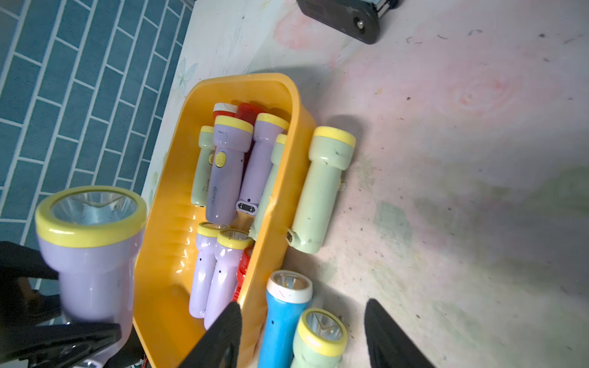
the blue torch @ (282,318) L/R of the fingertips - left
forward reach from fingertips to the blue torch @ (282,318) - 2.5 in
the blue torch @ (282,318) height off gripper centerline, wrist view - down 4.1 in
